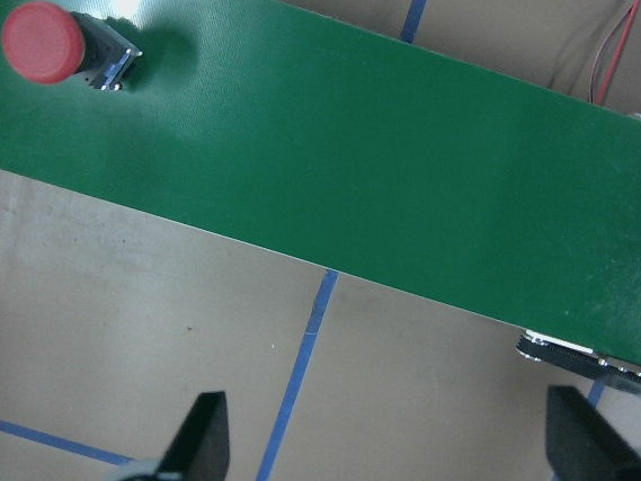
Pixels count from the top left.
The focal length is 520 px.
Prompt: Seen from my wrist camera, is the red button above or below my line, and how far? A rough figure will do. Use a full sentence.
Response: Seen from the wrist camera, the red button sits off the gripper axis vertically, at 132mm up.

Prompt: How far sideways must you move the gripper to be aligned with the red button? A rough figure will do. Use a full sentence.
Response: The lateral shift required before the jaws line up with the red button is 169mm left.

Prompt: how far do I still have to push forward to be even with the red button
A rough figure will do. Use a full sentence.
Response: The approach-axis offset between the TCP and the red button is 125mm.

